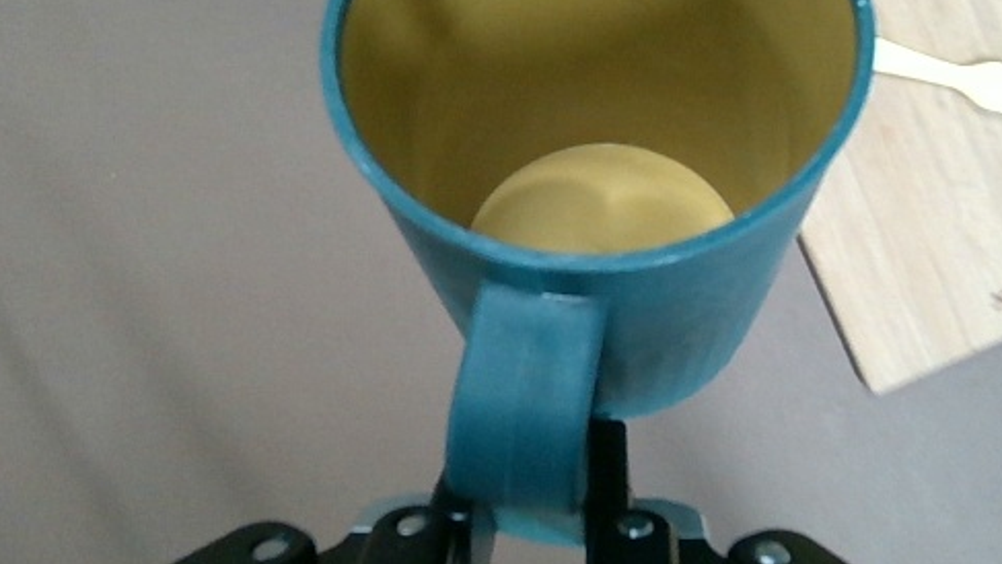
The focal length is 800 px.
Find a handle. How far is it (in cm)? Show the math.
Location: (525, 390)
Opposite edges: (453, 402), (590, 418)
Span in pixels = √((590 − 453)² + (418 − 402)²) = 138 px
Actual span ≈ 1.9 cm
Distance from the camera = focal length × actual span ÷ span in pixels = 800 × 1.9 ÷ 138 = 11.0 cm
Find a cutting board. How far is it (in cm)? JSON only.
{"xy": [963, 225], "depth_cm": 45.7}
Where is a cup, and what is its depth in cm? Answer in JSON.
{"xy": [597, 42], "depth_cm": 17.3}
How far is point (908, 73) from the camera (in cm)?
44.0
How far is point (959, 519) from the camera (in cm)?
49.6
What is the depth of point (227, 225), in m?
0.471
